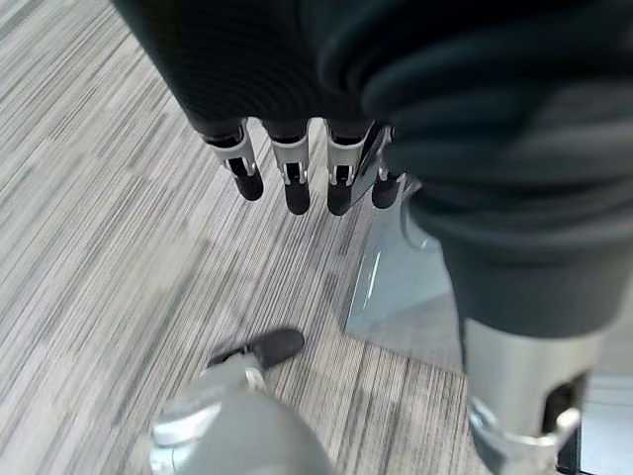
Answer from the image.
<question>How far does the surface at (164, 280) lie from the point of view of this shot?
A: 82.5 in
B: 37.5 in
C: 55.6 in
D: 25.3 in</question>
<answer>D</answer>
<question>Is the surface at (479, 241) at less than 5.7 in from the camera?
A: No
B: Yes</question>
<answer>B</answer>
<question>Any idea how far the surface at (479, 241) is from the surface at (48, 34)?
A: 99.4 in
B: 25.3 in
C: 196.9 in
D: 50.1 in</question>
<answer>D</answer>
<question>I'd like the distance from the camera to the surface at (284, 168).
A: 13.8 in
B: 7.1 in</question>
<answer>B</answer>
